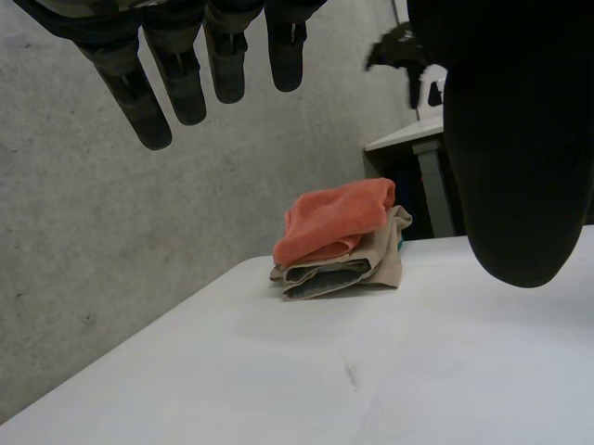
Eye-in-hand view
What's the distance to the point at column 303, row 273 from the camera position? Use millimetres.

approximately 622 mm

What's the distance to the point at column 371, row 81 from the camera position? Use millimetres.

approximately 1984 mm

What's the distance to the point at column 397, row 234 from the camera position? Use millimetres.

approximately 669 mm

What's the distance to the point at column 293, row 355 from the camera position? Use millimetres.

approximately 483 mm

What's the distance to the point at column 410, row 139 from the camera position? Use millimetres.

approximately 1626 mm

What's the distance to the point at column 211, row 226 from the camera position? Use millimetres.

approximately 937 mm

